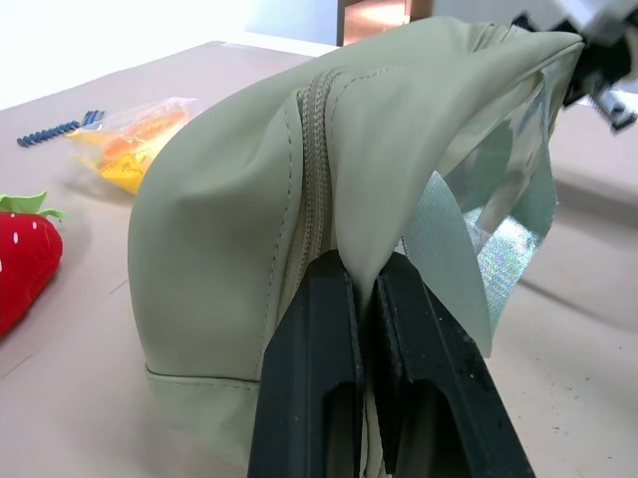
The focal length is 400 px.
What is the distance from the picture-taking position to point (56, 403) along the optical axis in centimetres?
19.9

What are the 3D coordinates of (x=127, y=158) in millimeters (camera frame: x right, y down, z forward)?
(-158, -67, 319)

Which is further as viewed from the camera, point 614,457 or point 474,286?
point 614,457

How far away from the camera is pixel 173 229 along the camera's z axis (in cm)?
10.3

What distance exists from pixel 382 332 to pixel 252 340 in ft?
0.174

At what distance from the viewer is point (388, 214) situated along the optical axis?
75 millimetres

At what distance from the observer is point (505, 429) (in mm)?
55

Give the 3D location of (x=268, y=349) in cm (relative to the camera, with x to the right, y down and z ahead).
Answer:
(-0.8, 1.8, 6.4)

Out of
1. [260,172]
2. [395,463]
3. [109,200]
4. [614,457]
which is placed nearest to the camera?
[395,463]

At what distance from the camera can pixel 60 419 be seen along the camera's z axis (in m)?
0.193

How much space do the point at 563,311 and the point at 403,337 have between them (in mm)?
230

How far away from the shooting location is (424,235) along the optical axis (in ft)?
0.335

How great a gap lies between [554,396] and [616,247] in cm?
15.6

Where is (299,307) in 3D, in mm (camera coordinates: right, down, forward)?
(-3, 11, 68)

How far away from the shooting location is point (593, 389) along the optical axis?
0.666 feet

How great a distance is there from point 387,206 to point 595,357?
0.214 metres

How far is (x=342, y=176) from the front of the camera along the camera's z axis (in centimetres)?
8.5

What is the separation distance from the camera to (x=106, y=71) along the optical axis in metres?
0.692

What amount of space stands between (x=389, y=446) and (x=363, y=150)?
5.7cm

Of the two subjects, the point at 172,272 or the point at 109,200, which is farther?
the point at 109,200

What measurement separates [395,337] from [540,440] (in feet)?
0.560

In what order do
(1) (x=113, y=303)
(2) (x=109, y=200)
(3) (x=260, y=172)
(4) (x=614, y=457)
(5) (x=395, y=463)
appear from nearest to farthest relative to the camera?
(5) (x=395, y=463)
(3) (x=260, y=172)
(4) (x=614, y=457)
(1) (x=113, y=303)
(2) (x=109, y=200)

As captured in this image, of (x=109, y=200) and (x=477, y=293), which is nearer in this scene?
(x=477, y=293)
